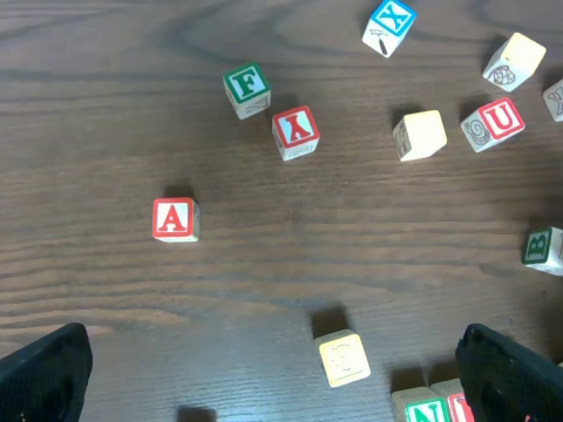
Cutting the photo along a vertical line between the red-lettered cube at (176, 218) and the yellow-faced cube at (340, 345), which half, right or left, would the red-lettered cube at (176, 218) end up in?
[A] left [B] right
A
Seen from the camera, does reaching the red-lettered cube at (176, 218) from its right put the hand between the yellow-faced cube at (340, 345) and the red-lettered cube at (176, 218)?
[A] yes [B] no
A
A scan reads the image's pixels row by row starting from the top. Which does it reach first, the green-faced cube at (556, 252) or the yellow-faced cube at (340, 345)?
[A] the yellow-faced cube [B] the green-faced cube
B
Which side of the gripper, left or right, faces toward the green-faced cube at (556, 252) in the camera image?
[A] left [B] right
B
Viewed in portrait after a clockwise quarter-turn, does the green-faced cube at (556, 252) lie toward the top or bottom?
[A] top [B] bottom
B
